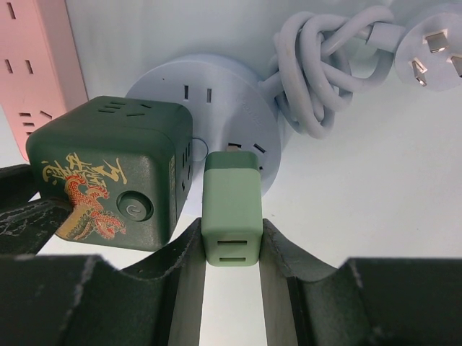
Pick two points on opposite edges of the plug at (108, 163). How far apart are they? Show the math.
Physical span ≈ 7.3 cm
Opposite edges: (100, 244), (116, 98)
Apparent span = √((116 − 100)² + (244 − 98)²) = 147 px
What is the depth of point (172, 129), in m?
0.125
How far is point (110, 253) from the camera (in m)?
0.279
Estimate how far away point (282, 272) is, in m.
0.076
